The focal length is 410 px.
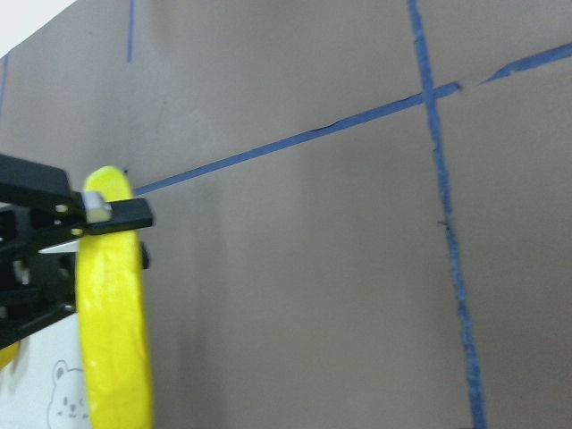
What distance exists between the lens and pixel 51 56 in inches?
29.11

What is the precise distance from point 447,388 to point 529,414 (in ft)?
0.174

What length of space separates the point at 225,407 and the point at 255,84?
1.113ft

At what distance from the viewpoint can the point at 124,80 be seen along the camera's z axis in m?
0.599

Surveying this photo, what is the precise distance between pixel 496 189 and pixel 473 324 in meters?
0.102

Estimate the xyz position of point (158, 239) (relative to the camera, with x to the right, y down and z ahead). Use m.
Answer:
(-0.155, 0.031, 0.498)

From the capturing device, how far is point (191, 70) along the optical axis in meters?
0.522

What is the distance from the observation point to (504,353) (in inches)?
11.34

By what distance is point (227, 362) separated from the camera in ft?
1.351

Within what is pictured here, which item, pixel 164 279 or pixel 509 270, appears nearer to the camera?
pixel 509 270

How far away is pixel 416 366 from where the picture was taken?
31.7 centimetres

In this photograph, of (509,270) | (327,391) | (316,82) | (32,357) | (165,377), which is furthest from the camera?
(32,357)

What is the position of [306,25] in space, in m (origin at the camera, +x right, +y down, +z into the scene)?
(0.020, -0.198, 0.436)

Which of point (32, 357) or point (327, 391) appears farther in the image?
point (32, 357)

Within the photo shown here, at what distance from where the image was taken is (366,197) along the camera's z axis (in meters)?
0.364

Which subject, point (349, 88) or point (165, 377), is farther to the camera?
point (165, 377)

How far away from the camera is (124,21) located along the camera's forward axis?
0.629m

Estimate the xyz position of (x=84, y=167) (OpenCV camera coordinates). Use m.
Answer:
(-0.301, -0.068, 0.613)

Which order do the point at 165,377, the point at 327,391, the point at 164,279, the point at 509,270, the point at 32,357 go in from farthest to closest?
the point at 32,357
the point at 164,279
the point at 165,377
the point at 327,391
the point at 509,270

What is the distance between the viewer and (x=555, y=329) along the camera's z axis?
0.275 metres

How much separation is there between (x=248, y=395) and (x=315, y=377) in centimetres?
7.7

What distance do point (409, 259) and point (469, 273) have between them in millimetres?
46

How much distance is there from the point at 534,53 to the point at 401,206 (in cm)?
15.1
